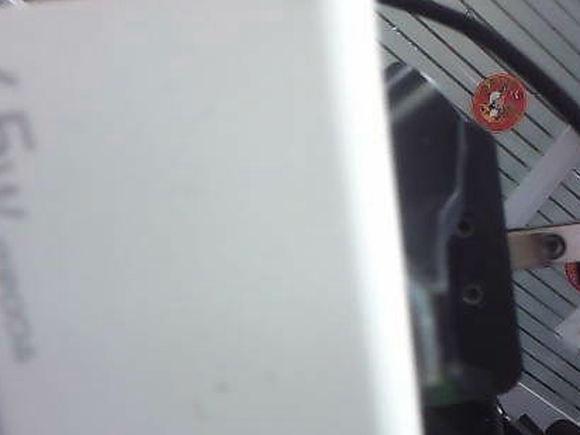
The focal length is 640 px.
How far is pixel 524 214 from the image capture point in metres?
1.817

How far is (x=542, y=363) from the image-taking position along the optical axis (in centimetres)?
197.1

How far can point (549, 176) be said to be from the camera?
178.8 cm

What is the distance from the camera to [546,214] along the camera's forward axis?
5.963 feet

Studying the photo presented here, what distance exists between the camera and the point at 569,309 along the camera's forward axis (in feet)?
6.314

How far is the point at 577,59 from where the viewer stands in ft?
5.580

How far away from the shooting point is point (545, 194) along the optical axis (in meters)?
1.801

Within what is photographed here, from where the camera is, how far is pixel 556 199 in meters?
1.809
